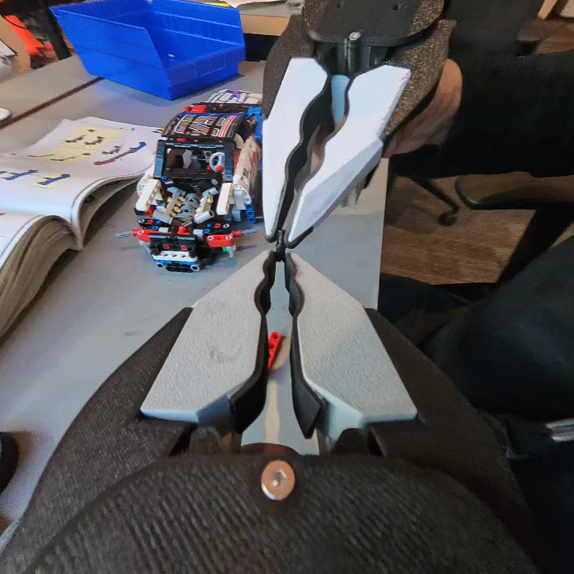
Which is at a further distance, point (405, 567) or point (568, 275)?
point (568, 275)

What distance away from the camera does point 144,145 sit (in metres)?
0.399

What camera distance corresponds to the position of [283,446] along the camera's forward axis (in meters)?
0.176

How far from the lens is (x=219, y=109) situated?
1.128 ft

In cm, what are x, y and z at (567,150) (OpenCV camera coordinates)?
(25.3, -12.4, 26.0)

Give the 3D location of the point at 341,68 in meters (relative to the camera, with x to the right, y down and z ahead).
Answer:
(0.030, -0.125, 0.160)

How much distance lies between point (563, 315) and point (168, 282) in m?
0.268

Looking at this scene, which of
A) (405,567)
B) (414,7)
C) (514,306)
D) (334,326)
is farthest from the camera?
(514,306)

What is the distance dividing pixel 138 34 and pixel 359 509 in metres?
0.625

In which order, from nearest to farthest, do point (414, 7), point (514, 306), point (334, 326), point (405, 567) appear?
point (405, 567) → point (334, 326) → point (414, 7) → point (514, 306)

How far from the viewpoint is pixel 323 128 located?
177mm

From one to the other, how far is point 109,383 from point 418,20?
0.656 ft

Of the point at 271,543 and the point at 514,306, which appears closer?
the point at 271,543

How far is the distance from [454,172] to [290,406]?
267mm

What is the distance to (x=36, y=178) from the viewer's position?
0.280 meters

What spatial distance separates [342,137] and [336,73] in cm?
5.9

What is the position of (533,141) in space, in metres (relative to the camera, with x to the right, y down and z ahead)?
(0.216, -0.129, 0.252)

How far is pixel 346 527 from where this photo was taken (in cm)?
4.5

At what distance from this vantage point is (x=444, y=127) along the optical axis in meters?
0.228

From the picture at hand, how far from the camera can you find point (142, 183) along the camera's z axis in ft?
0.885

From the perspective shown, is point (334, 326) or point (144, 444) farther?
point (334, 326)

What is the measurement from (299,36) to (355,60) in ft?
0.117

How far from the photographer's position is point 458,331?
211 millimetres
